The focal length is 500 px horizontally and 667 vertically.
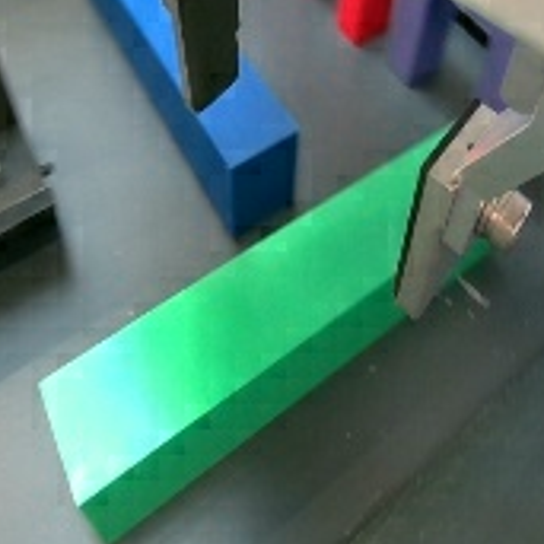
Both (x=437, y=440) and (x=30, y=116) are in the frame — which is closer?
(x=437, y=440)

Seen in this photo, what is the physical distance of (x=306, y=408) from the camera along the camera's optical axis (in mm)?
206

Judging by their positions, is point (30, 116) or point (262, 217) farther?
point (30, 116)

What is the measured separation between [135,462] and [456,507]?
0.349ft

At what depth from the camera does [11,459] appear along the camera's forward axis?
0.193 meters

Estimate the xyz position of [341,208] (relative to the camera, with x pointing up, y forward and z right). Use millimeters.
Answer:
(20, 208, 29)

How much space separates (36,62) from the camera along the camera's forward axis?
11.95 inches

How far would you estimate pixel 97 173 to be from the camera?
263mm

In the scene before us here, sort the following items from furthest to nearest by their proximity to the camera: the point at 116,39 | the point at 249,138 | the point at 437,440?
the point at 116,39 → the point at 249,138 → the point at 437,440

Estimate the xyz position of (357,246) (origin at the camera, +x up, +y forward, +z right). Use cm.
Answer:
(0.8, 19.8, 3.4)

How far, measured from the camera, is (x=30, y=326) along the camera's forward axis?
220 mm

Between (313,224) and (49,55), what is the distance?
0.204 metres

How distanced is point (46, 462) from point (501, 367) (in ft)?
0.632

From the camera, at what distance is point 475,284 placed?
238 millimetres

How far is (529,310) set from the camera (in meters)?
0.232

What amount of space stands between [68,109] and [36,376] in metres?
0.129

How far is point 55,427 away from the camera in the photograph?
16.1 cm

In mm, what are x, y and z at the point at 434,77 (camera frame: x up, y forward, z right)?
(91, 309, 101)

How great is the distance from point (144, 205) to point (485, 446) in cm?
17.7

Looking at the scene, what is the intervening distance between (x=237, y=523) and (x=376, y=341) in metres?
0.085

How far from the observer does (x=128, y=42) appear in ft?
0.948

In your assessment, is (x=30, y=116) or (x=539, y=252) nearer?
(x=539, y=252)

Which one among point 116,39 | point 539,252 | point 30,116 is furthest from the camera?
point 116,39
